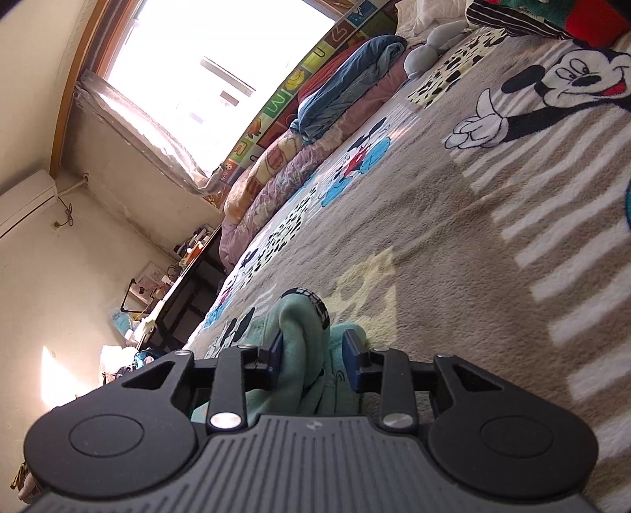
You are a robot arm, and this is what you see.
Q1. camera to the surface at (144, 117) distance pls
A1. Seen from the camera, the surface at (144, 117) lies at a depth of 158.6 cm.

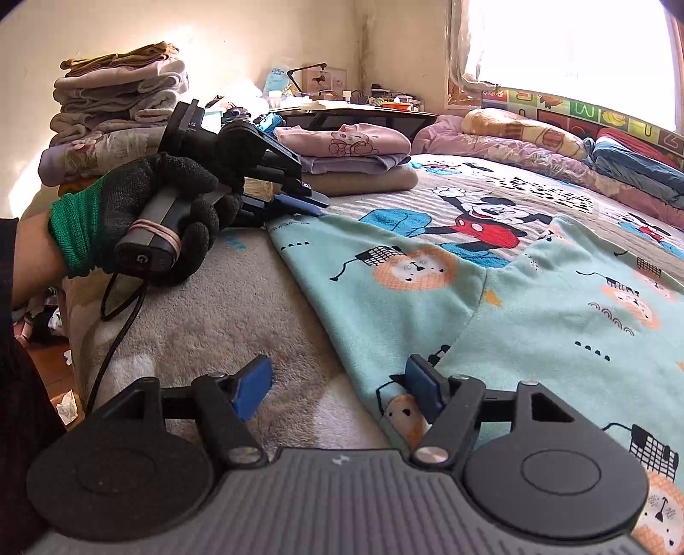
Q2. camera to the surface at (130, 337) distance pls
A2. Seen from the camera, the surface at (130, 337) lies at a depth of 17.9 cm.

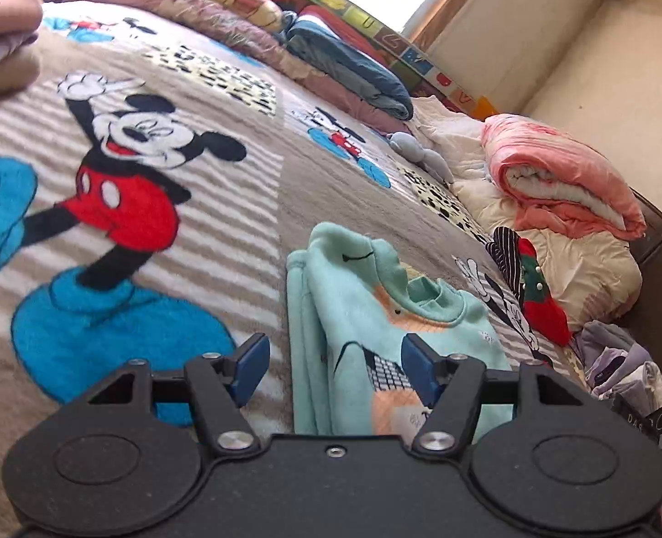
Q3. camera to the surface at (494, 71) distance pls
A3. Seen from the camera, the surface at (494, 71) lies at a depth of 154.0 cm.

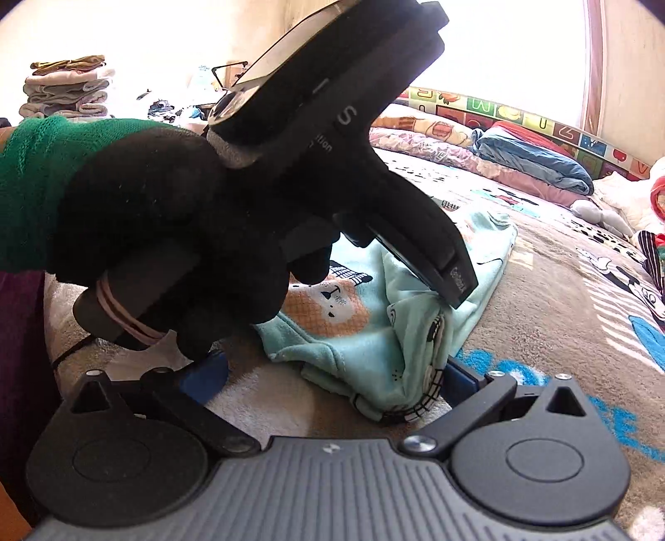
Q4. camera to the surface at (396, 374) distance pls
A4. Seen from the camera, the surface at (396, 374) lies at a depth of 13.4 cm.

